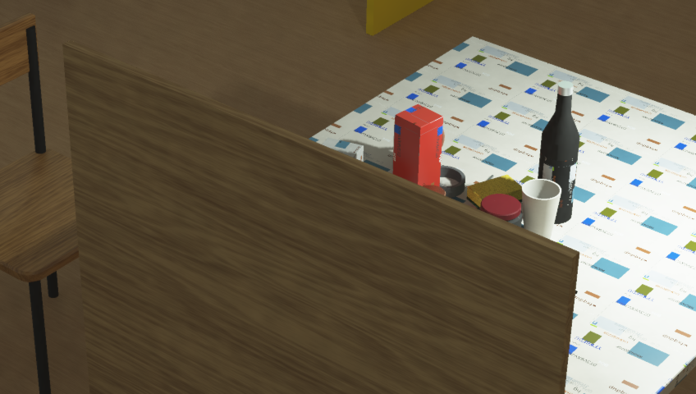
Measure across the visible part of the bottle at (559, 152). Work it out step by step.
Real size ≈ 7.3 cm
Edges: (540, 150), (577, 154)
Size in pixels = √((577 − 540)² + (154 − 150)²) = 37 px
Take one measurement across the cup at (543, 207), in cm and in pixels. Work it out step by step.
Real size ≈ 6.6 cm
Edges: (523, 203), (556, 211)
Size in pixels = √((556 − 523)² + (211 − 203)²) = 34 px
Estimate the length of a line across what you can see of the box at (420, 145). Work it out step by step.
Real size ≈ 9.4 cm
Edges: (394, 144), (441, 146)
Size in pixels = √((441 − 394)² + (146 − 144)²) = 47 px
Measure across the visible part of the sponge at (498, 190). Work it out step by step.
Real size ≈ 11.2 cm
Edges: (467, 195), (521, 187)
Size in pixels = √((521 − 467)² + (195 − 187)²) = 55 px
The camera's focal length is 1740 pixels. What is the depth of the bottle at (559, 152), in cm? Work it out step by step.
Distance from the camera = focal length × real size / size in pixels = 1740 × 7.3 / 37 = 343.3 cm
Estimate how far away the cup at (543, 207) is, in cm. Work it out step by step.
Distance from the camera = focal length × real size / size in pixels = 1740 × 6.6 / 34 = 337.8 cm
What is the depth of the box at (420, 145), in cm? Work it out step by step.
Distance from the camera = focal length × real size / size in pixels = 1740 × 9.4 / 47 = 348.0 cm
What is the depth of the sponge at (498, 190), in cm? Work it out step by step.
Distance from the camera = focal length × real size / size in pixels = 1740 × 11.2 / 55 = 354.3 cm
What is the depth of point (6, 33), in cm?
426.4
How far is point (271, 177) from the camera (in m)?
2.87
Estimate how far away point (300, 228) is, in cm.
287.7
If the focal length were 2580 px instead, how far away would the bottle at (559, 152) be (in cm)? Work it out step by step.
Distance from the camera = focal length × real size / size in pixels = 2580 × 7.3 / 37 = 509.0 cm
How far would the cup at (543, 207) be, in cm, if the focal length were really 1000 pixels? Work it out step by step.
Distance from the camera = focal length × real size / size in pixels = 1000 × 6.6 / 34 = 194.1 cm
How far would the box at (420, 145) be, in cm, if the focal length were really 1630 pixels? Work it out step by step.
Distance from the camera = focal length × real size / size in pixels = 1630 × 9.4 / 47 = 326.0 cm
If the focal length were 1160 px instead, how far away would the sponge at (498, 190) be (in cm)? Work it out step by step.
Distance from the camera = focal length × real size / size in pixels = 1160 × 11.2 / 55 = 236.2 cm
